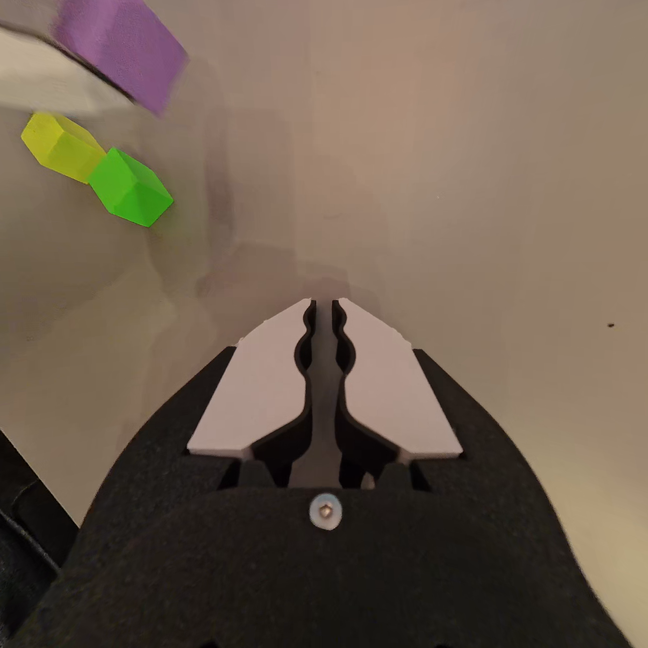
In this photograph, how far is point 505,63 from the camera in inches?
4.92

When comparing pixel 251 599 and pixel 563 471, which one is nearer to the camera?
pixel 251 599

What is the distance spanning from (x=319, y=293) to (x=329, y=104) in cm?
10.0

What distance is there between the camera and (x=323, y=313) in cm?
14.9

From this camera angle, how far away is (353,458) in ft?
0.242

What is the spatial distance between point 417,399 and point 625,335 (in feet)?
0.369

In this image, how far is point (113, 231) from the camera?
0.594 ft

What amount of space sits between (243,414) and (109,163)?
6.50 inches

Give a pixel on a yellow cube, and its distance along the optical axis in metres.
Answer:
[59, 149], 0.160 metres

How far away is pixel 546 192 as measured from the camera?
12.3 cm

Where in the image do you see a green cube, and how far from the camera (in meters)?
[129,187], 0.145 meters

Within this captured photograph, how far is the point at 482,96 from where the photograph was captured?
128mm

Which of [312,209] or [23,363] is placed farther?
[23,363]

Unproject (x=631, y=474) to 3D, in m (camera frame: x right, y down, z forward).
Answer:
(0.133, 0.065, 0.117)

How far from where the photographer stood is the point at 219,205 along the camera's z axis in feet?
0.532

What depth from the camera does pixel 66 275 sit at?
0.628ft

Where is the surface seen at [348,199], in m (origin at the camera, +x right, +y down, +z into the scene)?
(0.013, -0.066, 0.144)

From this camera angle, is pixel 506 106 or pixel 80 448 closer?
pixel 506 106

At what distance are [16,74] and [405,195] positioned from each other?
143mm
